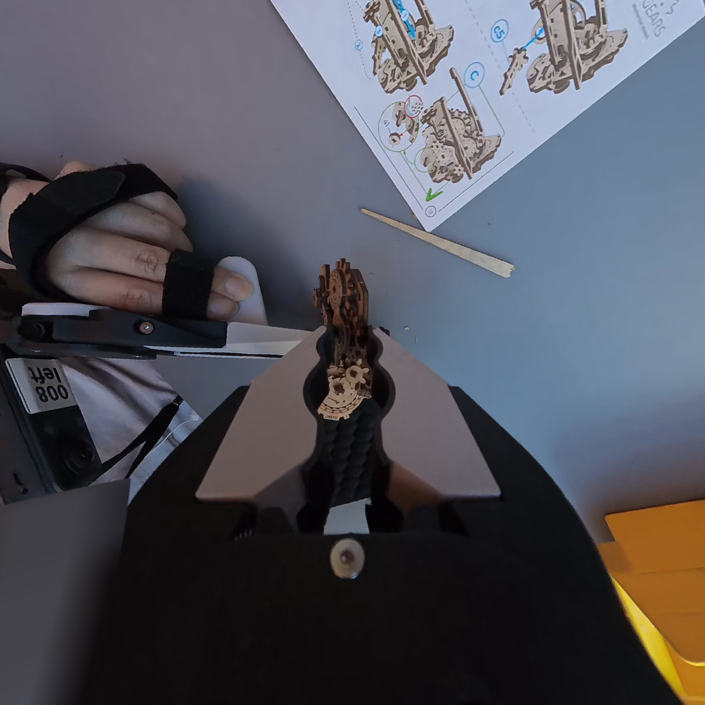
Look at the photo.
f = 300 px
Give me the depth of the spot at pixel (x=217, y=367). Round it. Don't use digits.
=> twenty-seven centimetres
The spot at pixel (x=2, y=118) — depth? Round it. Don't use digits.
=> twenty-one centimetres
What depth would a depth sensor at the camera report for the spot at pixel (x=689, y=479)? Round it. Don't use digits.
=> twenty-three centimetres
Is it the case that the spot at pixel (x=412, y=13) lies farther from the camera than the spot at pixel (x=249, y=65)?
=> no
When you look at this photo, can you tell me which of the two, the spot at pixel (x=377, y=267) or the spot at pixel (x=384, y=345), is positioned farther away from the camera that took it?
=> the spot at pixel (x=377, y=267)
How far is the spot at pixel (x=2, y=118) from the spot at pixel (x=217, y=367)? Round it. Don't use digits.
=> twenty-three centimetres
